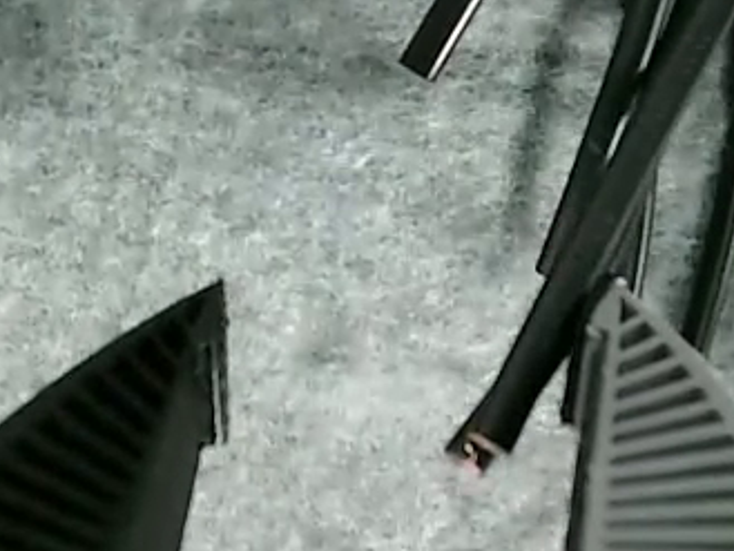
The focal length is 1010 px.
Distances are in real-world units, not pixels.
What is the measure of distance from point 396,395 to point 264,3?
6.8cm

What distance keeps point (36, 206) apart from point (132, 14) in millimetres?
33

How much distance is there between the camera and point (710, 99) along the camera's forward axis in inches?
5.93

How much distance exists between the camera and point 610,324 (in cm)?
11.9

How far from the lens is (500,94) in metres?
0.15

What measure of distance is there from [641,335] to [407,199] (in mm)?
47

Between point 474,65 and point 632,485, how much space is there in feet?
0.23

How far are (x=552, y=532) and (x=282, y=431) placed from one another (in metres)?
0.05

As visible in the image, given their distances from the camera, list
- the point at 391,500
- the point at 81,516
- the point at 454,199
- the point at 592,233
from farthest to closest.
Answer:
the point at 391,500
the point at 454,199
the point at 592,233
the point at 81,516

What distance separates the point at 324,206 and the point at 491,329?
0.114ft

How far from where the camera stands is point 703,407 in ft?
0.34

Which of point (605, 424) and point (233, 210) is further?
point (233, 210)

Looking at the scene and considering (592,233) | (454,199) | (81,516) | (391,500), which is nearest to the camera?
(81,516)

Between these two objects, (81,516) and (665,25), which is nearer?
(81,516)

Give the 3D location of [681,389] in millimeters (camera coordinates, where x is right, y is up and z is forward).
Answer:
(32, -11, 108)

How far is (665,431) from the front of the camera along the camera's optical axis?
0.10m

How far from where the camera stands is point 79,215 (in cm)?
14.9

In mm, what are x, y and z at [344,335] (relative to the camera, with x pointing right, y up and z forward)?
(-4, -10, 163)

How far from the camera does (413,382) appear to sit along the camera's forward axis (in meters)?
0.17

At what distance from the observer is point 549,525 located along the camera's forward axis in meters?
0.19

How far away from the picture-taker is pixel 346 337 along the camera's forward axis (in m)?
0.16

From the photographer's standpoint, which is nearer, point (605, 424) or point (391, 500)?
point (605, 424)

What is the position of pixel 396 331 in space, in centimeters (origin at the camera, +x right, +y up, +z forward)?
(0.5, -0.9, 16.3)
